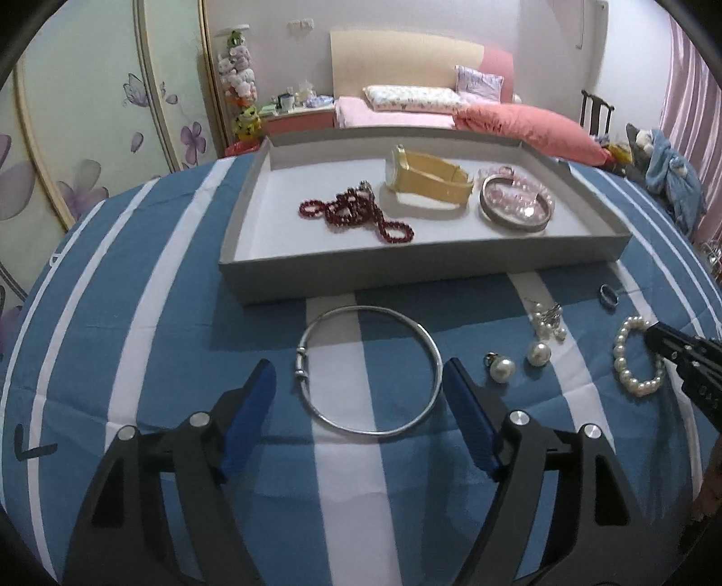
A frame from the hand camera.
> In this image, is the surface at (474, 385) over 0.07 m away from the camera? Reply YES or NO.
YES
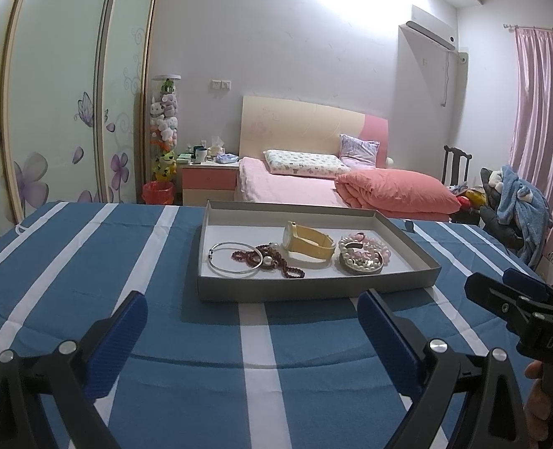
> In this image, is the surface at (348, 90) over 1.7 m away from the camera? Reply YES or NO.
YES
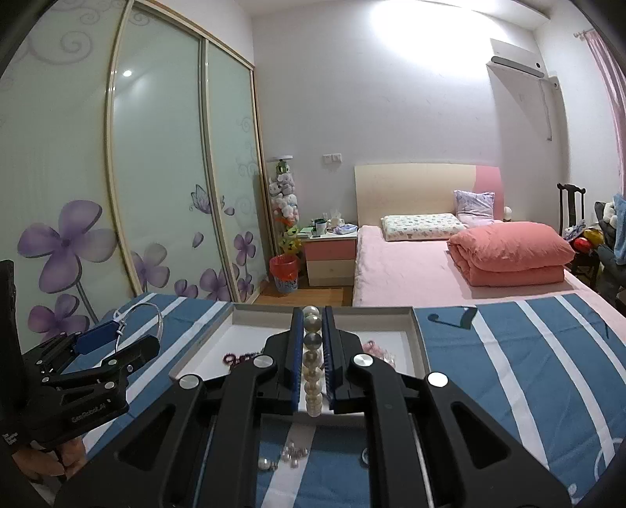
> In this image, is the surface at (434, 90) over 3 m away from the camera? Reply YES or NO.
NO
